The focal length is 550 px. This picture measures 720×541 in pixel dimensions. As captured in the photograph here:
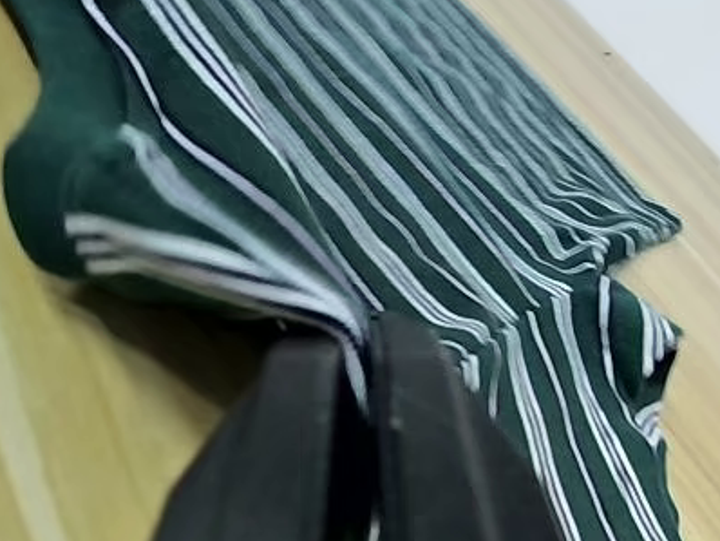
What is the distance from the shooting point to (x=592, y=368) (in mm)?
215

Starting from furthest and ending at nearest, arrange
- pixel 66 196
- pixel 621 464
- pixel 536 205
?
1. pixel 536 205
2. pixel 621 464
3. pixel 66 196

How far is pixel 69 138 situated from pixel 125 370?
0.054 metres

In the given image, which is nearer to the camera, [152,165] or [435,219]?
[152,165]

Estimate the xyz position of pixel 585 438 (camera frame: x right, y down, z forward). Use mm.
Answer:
(78, 59, 199)

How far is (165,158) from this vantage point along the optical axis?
0.120m

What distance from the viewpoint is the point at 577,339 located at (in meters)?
0.220

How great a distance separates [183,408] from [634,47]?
740 millimetres

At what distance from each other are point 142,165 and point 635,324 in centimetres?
19.5

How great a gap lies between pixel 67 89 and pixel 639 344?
0.216 m

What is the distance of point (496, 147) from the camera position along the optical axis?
304 mm

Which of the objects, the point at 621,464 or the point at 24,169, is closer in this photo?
the point at 24,169

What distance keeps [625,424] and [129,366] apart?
0.586 ft

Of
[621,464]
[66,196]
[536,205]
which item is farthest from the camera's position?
[536,205]

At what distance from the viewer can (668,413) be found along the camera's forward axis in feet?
0.875

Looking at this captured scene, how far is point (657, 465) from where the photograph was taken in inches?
8.27

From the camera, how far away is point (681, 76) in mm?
670

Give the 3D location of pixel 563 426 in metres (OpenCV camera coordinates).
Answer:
(0.070, 0.054, 0.198)

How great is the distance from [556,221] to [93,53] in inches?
8.80

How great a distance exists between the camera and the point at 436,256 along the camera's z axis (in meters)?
0.207

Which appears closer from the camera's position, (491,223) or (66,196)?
(66,196)

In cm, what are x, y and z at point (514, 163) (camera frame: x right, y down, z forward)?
(8.2, -5.7, 30.4)

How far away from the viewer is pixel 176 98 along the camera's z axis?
14.3 centimetres
